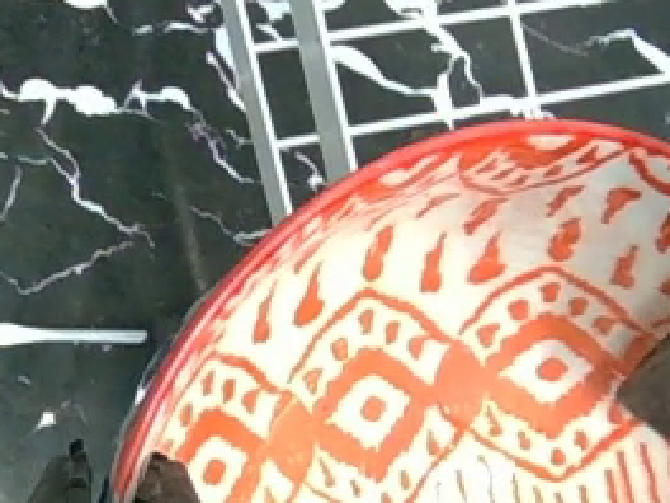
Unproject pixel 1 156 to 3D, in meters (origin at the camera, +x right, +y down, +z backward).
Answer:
(-0.100, -0.029, -0.323)

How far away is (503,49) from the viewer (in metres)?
0.384

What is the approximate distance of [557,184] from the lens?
0.159m

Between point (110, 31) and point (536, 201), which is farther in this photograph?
point (110, 31)

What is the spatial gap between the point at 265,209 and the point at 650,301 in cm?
18.8

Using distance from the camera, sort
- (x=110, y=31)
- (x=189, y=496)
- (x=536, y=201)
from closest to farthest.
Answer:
(x=189, y=496) < (x=536, y=201) < (x=110, y=31)

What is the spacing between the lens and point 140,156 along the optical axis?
33.7 cm

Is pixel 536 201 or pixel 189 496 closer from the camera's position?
pixel 189 496

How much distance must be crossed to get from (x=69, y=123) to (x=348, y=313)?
0.192 meters

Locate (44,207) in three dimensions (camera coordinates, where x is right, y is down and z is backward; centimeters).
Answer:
(-8.8, -1.3, -32.5)

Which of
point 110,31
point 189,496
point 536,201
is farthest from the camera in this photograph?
point 110,31

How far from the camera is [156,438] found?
0.432 ft

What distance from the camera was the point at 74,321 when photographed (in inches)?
12.75

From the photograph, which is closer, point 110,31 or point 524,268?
point 524,268

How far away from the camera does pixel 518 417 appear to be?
18.2 cm

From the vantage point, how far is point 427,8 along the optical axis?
1.233ft

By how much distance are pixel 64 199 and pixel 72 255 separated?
17 millimetres

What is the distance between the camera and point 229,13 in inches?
13.10

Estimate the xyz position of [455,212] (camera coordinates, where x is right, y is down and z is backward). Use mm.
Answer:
(16, -5, -161)

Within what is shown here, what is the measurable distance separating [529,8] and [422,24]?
38 mm

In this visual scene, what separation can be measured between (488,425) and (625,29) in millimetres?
253

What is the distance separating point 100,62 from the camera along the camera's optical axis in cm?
33.7
